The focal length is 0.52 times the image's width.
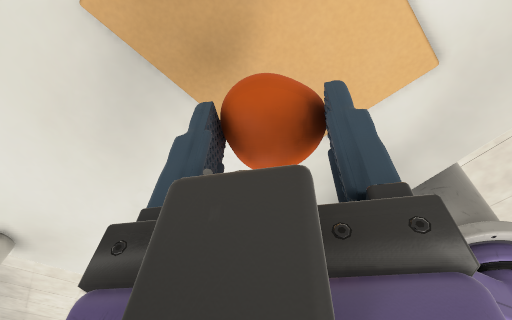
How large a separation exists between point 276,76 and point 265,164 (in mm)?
49

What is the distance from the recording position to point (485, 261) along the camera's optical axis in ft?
1.125

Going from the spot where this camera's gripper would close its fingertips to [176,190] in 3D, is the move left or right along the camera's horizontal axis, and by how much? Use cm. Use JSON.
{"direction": "left", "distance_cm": 2.5}

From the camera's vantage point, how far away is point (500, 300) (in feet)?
0.961

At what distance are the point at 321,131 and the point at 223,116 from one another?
5.4cm

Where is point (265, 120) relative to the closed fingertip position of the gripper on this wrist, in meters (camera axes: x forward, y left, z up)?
(-0.018, 0.004, -0.007)

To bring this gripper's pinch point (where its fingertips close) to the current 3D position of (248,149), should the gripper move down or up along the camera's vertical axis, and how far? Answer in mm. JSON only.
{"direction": "down", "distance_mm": 21}

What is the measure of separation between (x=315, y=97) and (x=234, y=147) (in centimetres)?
5.2

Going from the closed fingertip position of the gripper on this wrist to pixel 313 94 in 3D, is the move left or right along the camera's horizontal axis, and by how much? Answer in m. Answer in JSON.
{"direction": "right", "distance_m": 0.023}

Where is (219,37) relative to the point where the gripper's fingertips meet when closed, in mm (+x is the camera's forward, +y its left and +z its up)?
(110, 44, 92)

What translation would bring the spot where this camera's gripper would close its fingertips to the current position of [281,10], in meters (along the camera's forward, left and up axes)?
(0.091, -0.015, 0.109)

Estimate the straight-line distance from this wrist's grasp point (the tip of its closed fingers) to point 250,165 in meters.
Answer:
0.032

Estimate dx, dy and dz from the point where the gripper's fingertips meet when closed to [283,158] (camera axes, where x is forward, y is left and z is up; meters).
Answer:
(-0.013, -0.006, -0.026)

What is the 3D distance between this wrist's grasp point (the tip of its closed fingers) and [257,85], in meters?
0.019

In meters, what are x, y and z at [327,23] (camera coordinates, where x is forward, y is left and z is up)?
(0.253, -0.066, 0.126)

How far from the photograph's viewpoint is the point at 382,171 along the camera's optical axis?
90 millimetres

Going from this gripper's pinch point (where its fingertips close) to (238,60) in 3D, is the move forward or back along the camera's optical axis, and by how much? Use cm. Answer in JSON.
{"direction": "forward", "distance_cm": 12.4}

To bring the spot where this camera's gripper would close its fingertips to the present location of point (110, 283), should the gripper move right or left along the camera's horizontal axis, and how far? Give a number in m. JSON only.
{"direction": "left", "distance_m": 0.045}

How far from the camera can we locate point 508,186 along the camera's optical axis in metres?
1.686

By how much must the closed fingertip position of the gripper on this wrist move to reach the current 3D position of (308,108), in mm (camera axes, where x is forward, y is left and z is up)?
(-13, -19, 0)
